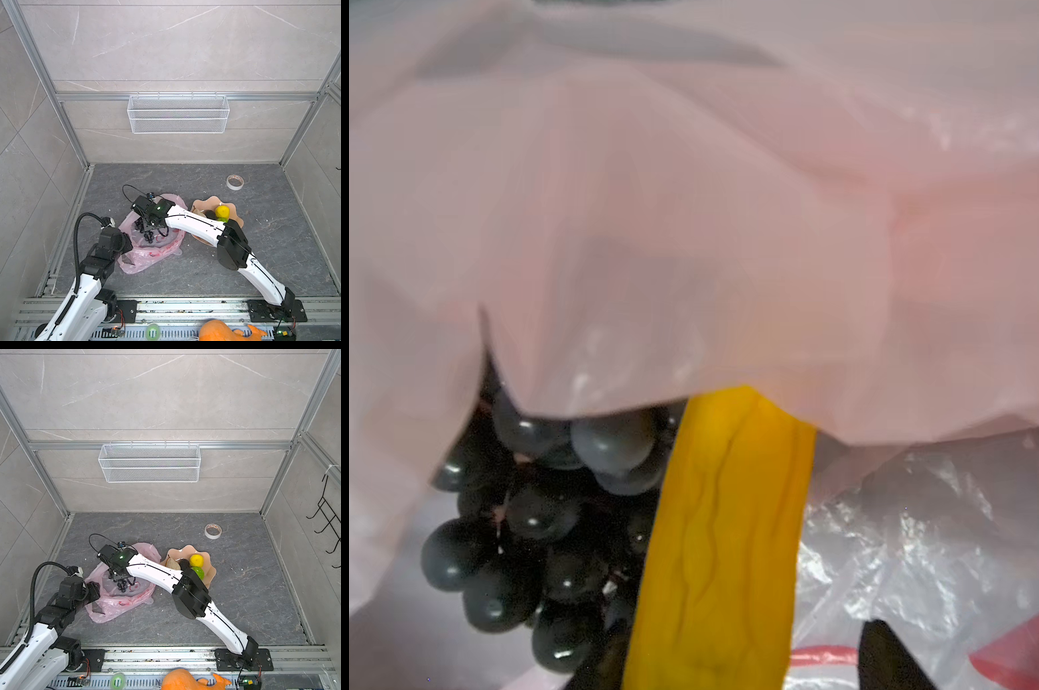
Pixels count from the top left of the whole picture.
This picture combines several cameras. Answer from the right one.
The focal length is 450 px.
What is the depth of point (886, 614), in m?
0.15
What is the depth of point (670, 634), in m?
0.07
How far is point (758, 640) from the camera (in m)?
0.07
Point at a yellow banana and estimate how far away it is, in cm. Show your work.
Location: (722, 536)
Opposite edges: (642, 579), (794, 602)
Apparent size = √((794 − 642)² + (602 − 579)²) = 154 px
Actual size ≈ 2.7 cm
Distance = focal length × actual size ÷ apparent size = 450 × 2.7 ÷ 154 = 7.9 cm
